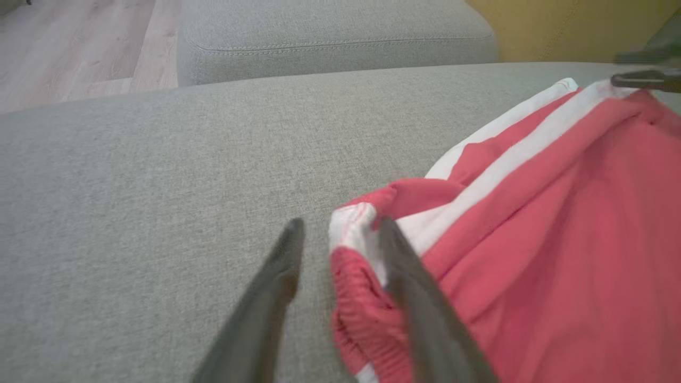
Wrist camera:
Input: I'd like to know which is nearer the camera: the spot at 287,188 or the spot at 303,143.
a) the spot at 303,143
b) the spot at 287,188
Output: b
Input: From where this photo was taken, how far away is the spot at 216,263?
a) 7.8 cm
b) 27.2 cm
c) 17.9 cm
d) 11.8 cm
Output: d
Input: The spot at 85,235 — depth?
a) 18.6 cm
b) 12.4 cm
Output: b
